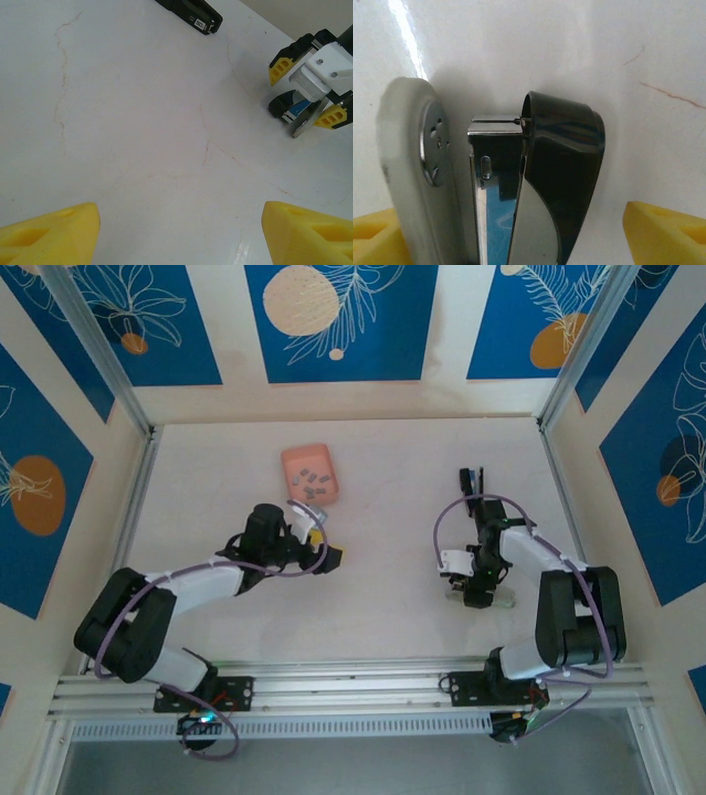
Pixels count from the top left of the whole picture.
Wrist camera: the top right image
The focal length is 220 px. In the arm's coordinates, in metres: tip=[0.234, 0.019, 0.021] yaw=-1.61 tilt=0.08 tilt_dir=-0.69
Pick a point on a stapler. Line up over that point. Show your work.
Stapler: pixel (535, 182)
Spot straight below the gripper: (531, 210)
Offset right in the picture: about -0.001 m
Offset up in the picture: about 0.028 m
Picture right, in the arm's axes = (cos(yaw), sin(yaw)) = (cos(-1.61), sin(-1.61)) = (-0.039, -0.999)
Picture up, in the arm's axes = (-sin(yaw), cos(yaw)) = (0.999, -0.039)
Move = offset right * picture right + offset up * picture up = -0.001 * (-0.039, -0.999) + 0.028 * (0.999, -0.039) = (0.028, 0.000) m
Target = tip + move = (0.234, 0.019) + (0.028, 0.000) = (0.262, 0.019) m
Length of the move = sqrt(0.028^2 + 0.000^2) = 0.028 m
Already lined up (within 0.02 m)? 0.028 >= 0.02, so no
